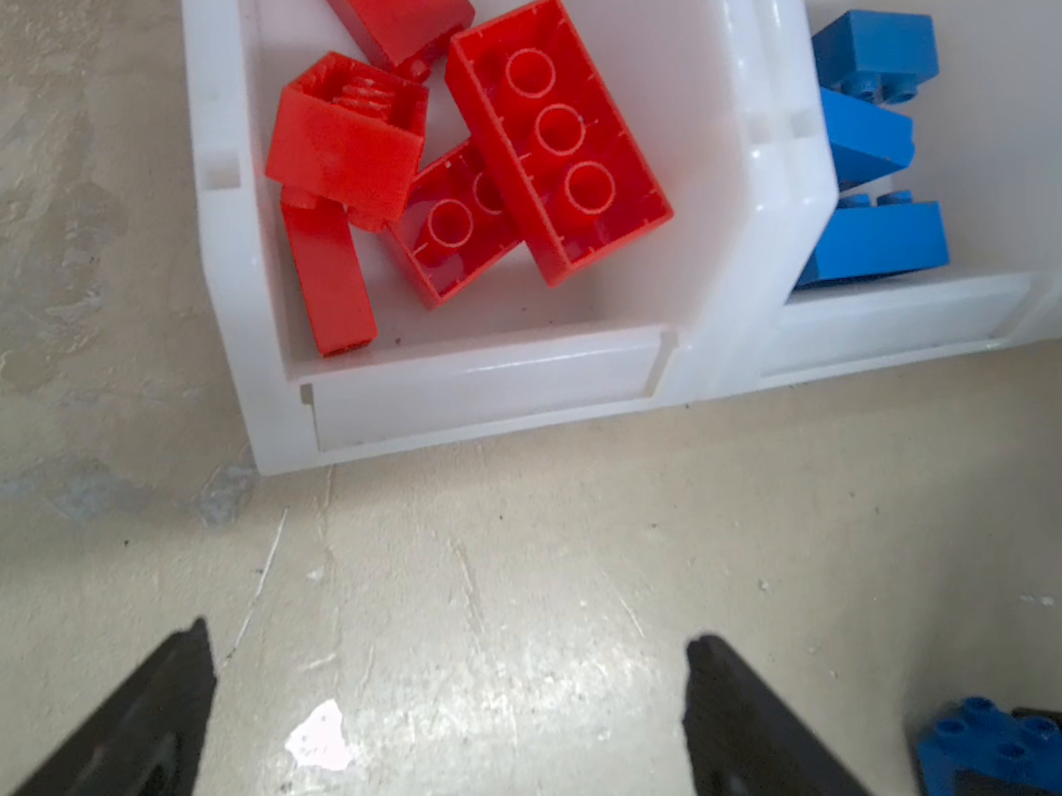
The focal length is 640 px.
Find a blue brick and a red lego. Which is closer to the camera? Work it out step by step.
Blue brick: at (876, 51), depth ≈ 19.9 cm
Red lego: at (579, 189), depth ≈ 16.6 cm
Compare the depths: 16.6 < 19.9
Answer: red lego
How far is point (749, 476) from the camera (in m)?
0.211
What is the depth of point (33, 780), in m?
0.067
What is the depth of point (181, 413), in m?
0.182
